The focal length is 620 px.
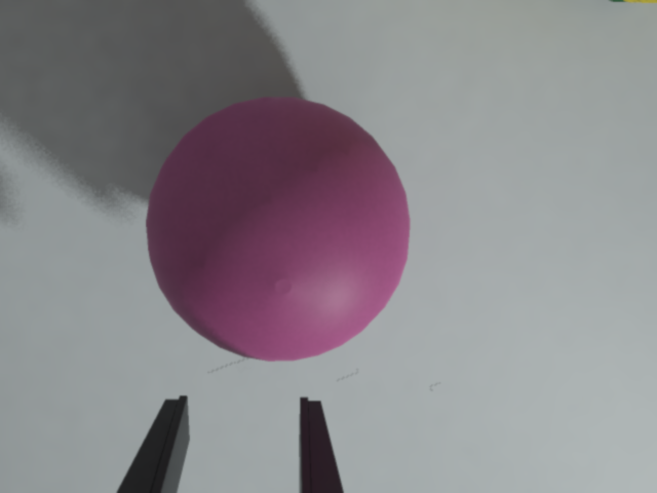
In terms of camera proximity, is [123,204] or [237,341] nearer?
[237,341]

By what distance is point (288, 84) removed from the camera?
152 millimetres

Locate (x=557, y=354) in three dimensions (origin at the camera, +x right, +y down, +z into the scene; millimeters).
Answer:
(69, 33, 190)

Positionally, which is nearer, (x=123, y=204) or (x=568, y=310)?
(x=123, y=204)

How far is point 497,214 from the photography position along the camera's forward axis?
170 mm

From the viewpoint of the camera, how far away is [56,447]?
185 mm

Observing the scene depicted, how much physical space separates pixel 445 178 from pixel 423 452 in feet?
0.298

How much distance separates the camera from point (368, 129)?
15.8 cm

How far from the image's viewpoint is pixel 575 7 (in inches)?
5.97

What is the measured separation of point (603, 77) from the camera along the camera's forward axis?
15.9cm

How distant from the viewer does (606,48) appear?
0.512ft

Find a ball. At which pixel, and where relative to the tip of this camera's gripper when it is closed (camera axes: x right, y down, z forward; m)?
(277,228), offset (0.011, -0.043, -0.035)

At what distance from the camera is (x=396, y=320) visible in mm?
180

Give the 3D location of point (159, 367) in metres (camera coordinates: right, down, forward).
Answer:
(-0.049, 0.035, 0.178)

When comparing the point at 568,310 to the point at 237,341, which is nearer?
the point at 237,341

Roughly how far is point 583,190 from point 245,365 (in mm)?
106

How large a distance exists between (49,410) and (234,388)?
0.055m

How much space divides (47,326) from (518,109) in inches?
5.50
